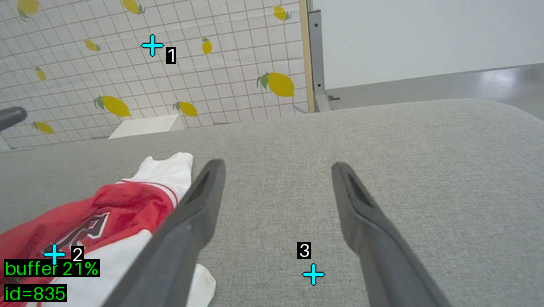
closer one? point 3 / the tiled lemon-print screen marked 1 point 3
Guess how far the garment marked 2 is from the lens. roughly 20.1 centimetres
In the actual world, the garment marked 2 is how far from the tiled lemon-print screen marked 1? roughly 76.6 centimetres
